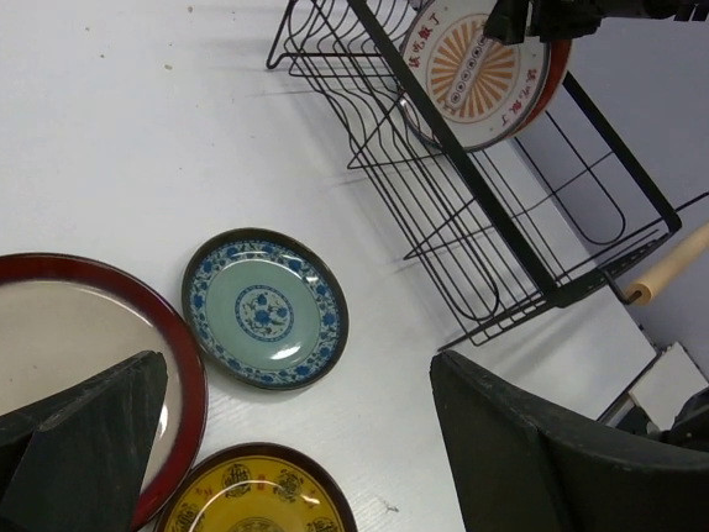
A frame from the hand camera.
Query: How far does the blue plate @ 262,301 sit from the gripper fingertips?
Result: 27.6 centimeters.
